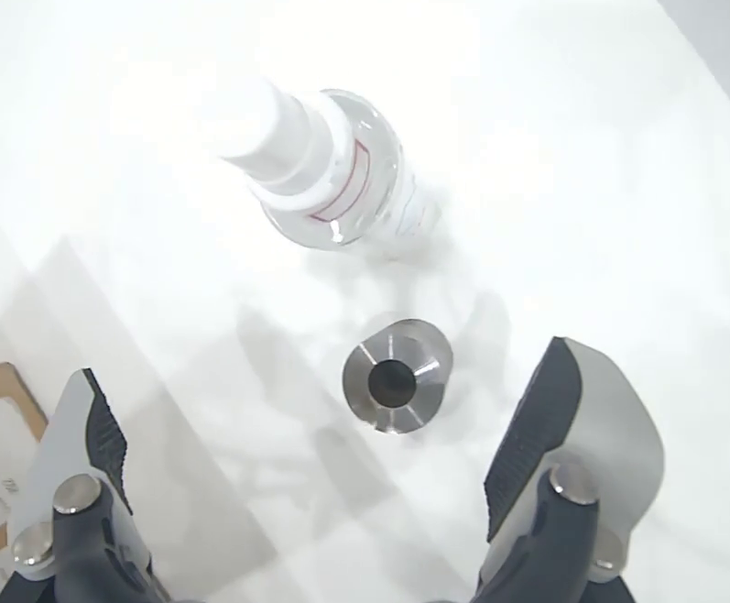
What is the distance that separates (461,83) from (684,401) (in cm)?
16.2

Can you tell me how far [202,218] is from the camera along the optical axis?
0.759 ft

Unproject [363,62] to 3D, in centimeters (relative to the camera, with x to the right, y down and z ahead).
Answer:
(-0.2, -10.7, 20.4)

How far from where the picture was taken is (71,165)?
249 mm

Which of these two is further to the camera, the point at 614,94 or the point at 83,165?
the point at 83,165

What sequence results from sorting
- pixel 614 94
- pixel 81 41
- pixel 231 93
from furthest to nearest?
1. pixel 81 41
2. pixel 614 94
3. pixel 231 93

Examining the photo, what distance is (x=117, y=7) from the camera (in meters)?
0.231

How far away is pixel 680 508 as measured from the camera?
18.6 centimetres

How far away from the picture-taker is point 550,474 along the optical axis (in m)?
0.074

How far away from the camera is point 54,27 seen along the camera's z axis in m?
0.243

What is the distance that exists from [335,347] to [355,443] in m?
0.049

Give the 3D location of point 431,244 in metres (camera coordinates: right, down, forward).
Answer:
(0.029, -0.023, 0.205)

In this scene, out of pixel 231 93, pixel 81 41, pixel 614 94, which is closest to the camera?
pixel 231 93

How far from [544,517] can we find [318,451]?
17.1 cm

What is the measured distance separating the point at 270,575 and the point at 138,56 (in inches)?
11.61

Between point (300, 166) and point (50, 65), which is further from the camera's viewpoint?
point (50, 65)

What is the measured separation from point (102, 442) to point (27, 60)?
0.277 meters

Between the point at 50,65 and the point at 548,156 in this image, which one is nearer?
the point at 548,156

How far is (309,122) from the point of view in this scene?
88 mm

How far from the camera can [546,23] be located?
0.185 metres

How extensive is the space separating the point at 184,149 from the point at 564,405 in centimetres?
22.0

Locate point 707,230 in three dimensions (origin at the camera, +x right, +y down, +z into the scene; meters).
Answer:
(0.134, -0.027, 0.177)

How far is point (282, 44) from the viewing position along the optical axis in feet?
0.697
